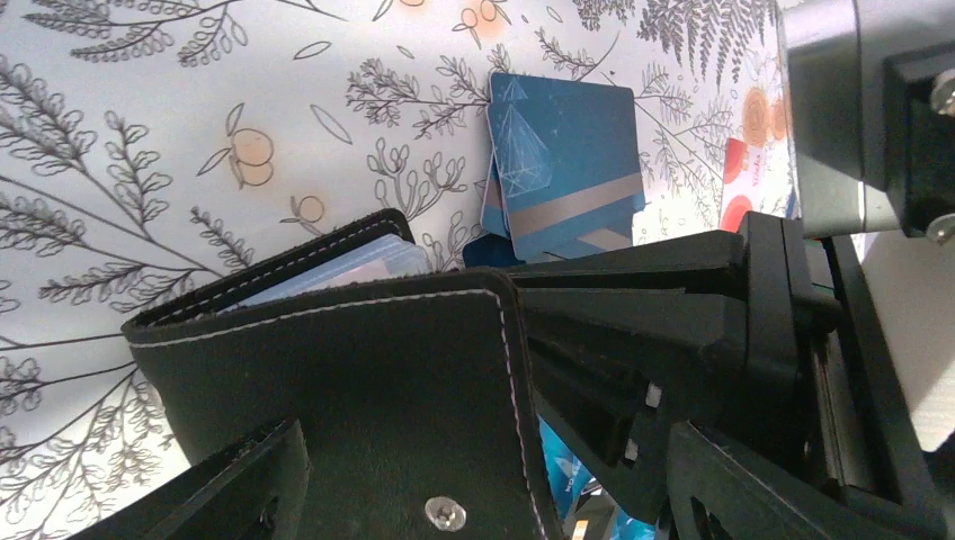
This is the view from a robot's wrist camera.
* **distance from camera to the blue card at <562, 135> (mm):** 186
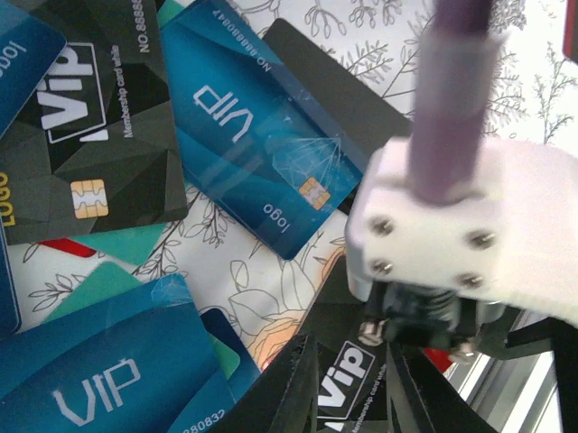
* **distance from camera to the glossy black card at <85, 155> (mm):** 116
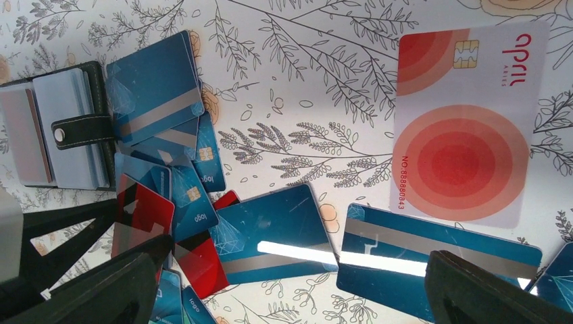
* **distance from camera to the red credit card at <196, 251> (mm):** 213
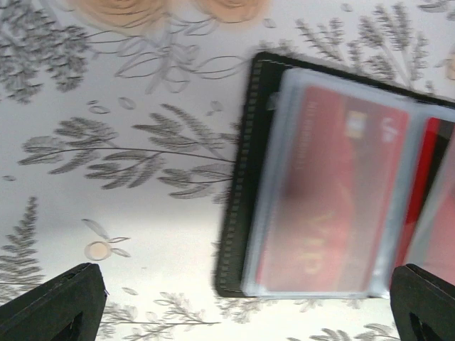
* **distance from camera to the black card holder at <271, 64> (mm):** 125
